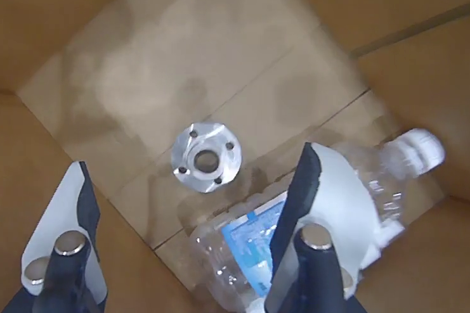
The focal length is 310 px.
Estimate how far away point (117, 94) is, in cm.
23.9
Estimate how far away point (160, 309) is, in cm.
21.1
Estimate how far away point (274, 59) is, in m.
0.231
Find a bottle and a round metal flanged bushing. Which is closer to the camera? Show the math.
Bottle: at (233, 242), depth ≈ 19.6 cm
Round metal flanged bushing: at (207, 156), depth ≈ 23.8 cm
Depths: 19.6 < 23.8
Answer: bottle
